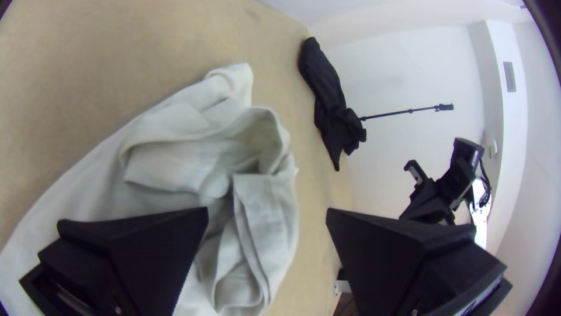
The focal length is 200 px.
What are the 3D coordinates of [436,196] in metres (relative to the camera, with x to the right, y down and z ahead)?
(0.241, 0.049, 0.206)

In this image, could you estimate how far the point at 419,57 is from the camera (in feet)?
3.312

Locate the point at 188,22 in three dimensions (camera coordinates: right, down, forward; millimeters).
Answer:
(-84, -150, 168)

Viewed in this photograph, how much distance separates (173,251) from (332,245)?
44.2cm

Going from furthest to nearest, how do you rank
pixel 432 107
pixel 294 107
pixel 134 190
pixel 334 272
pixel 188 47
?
pixel 432 107, pixel 334 272, pixel 294 107, pixel 188 47, pixel 134 190

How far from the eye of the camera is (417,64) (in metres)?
1.037

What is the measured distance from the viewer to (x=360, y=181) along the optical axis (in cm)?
149.3

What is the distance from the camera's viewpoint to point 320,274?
0.363 meters

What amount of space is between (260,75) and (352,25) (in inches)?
36.32

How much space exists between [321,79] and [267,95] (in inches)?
7.43

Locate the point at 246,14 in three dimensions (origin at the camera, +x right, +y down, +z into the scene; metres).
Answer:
(-0.031, -0.232, 0.256)

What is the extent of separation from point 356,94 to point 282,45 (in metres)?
1.272

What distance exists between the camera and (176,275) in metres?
0.068

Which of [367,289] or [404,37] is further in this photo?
[404,37]

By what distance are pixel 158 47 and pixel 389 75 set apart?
155.8cm

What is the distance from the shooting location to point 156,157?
9.3cm

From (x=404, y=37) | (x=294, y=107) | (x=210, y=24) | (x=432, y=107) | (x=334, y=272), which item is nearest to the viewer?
(x=210, y=24)

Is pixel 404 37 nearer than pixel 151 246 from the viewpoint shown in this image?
No

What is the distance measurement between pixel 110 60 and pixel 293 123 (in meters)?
0.275

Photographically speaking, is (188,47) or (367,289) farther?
(188,47)

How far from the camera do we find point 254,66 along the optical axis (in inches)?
10.11

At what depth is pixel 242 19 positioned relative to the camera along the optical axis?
24.6cm

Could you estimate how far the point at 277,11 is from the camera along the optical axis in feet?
1.155
